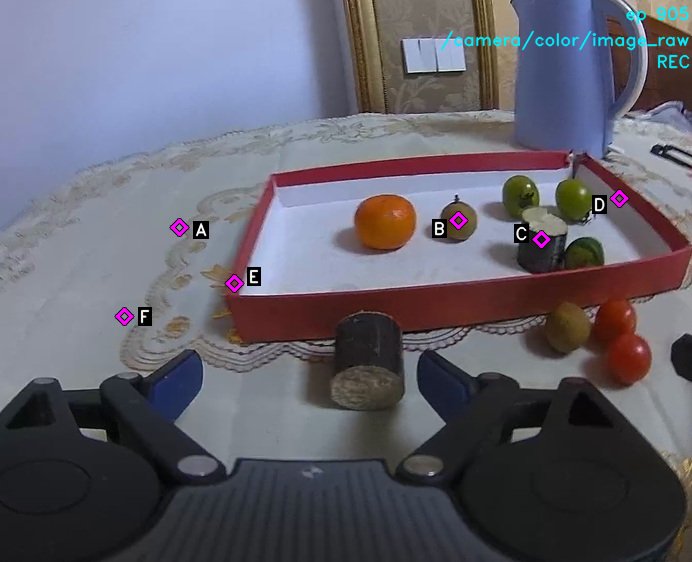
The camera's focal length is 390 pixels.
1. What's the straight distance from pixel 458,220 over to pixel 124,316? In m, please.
around 0.251 m
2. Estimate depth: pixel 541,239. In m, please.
around 0.227 m
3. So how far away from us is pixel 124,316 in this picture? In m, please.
around 0.243 m
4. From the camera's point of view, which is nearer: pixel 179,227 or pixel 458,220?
pixel 458,220
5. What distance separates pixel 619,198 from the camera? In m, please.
around 0.278 m
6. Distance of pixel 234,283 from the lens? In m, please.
around 0.210 m
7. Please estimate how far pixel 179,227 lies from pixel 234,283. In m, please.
around 0.182 m
